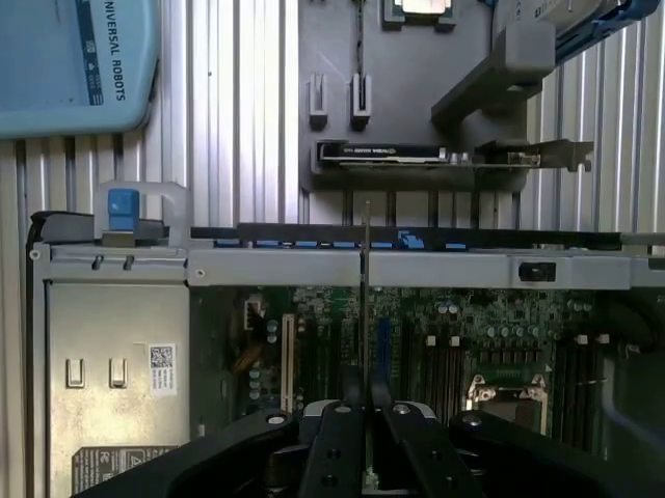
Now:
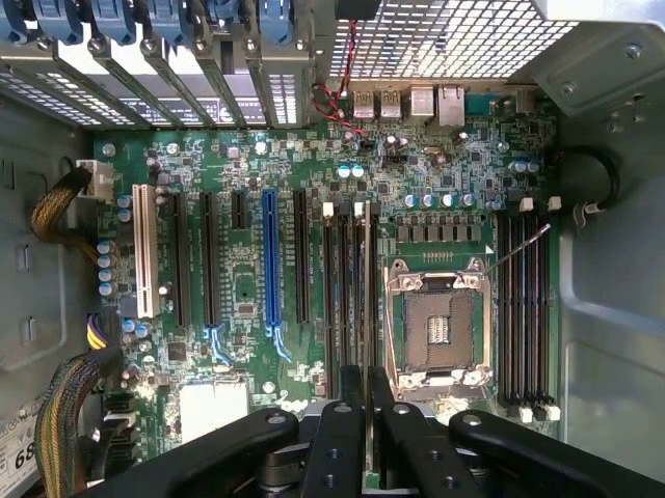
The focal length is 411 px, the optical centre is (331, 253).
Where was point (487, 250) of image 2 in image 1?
[547, 368]
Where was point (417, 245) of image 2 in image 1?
[493, 364]
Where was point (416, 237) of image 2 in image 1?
[493, 358]
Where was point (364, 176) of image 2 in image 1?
[457, 312]
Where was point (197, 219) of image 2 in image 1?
[326, 340]
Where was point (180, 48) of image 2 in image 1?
hidden
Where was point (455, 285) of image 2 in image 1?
[521, 396]
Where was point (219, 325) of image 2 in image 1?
hidden
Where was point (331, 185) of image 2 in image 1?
[430, 316]
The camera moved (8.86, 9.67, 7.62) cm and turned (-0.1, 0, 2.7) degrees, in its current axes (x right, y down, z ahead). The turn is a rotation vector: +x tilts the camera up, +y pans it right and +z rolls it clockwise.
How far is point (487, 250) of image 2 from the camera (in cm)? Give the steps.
Match in image 1: (547, 368)
Lens distortion: small
Without the rotation = (547, 368) rotated by (0.1, 0, -2.7) degrees = (552, 357)
Shift in y = 357 - 250 = 107 px
Pixels from centre = 357 - 253 = 104 px
Depth = (focal length * move down - pixels from centre * move ahead) / shift = (411 * 9.67 - 104 * 7.62) / 107 = (3974.37 - 792.48) / 107 = 3181.89 / 107 = 29.7 cm
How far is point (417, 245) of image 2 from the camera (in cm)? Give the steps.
Match in image 1: (493, 364)
Lens distortion: small
Without the rotation = (493, 364) rotated by (0.1, 0, -2.7) degrees = (498, 355)
Shift in y = 355 - 245 = 110 px
Pixels from centre = 355 - 253 = 102 px
Depth = (focal length * move down - pixels from centre * move ahead) / shift = (411 * 9.67 - 102 * 7.62) / 110 = (3974.37 - 777.24) / 110 = 3197.13 / 110 = 29.1 cm
